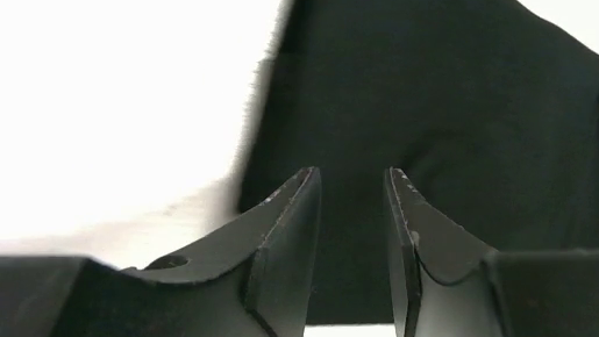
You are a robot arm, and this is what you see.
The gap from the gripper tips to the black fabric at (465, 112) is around 0.080 meters.
